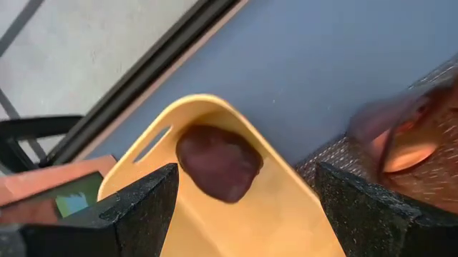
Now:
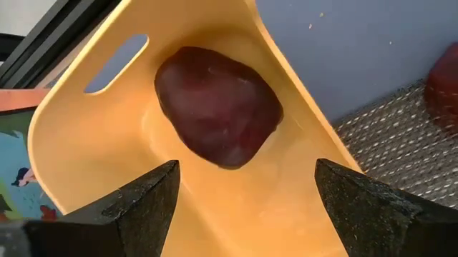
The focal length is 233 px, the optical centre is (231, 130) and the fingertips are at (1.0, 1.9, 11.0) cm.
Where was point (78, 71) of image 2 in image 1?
[131, 151]
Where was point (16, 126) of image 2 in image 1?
[82, 189]
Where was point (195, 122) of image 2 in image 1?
[205, 174]
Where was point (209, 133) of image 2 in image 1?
[215, 181]
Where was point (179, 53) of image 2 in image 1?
[190, 130]
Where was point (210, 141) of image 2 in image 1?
[216, 186]
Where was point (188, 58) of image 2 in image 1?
[196, 134]
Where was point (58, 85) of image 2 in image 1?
[121, 161]
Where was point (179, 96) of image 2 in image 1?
[193, 158]
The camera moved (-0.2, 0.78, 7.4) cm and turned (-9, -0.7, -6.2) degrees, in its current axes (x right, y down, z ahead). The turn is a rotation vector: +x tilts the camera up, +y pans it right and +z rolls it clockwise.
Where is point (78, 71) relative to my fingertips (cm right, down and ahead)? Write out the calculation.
In image 1: (131, 151)
Lens distortion: small
Without the rotation = (131, 151) rotated by (9, 0.7, 6.2) degrees = (134, 104)
Shift in x = 134 - 78 = 56 px
Pixels from centre = 134 - 231 = -97 px
Depth = (focal length * move right - pixels from centre * move ahead) / shift = (233 * (-0.2) - (-97) * 7.4) / 56 = (-46.6 - (-717.8)) / 56 = 671.2 / 56 = 12.0 cm
Right of the camera = (x - centre x) * depth / focal length = (78 - 231) * 12.0 / 233 = -7.9 cm
Down from the camera = (y - centre y) * depth / focal length = (71 - 130) * 12.0 / 233 = -3.0 cm
Offset = (right, down, depth) - fingertips = (-7.9, -3.0, 12.0) - (1.0, 1.9, 11.0) = (-8.9, -4.9, 1.0) cm
Would the fingertips close on that exact spot? no
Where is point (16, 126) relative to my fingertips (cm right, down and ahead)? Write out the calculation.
In image 1: (82, 189)
Lens distortion: small
Without the rotation = (82, 189) rotated by (9, 0.7, 6.2) degrees = (86, 135)
Shift in x = 86 - 16 = 70 px
Pixels from centre = 86 - 231 = -145 px
Depth = (focal length * move right - pixels from centre * move ahead) / shift = (233 * (-0.2) - (-145) * 7.4) / 70 = (-46.6 - (-1073)) / 70 = 1026.4 / 70 = 14.7 cm
Right of the camera = (x - centre x) * depth / focal length = (16 - 231) * 14.7 / 233 = -13.6 cm
Down from the camera = (y - centre y) * depth / focal length = (126 - 130) * 14.7 / 233 = -0.3 cm
Offset = (right, down, depth) - fingertips = (-13.6, -0.3, 14.7) - (1.0, 1.9, 11.0) = (-14.6, -2.2, 3.7) cm
Would the fingertips close on that exact spot? no
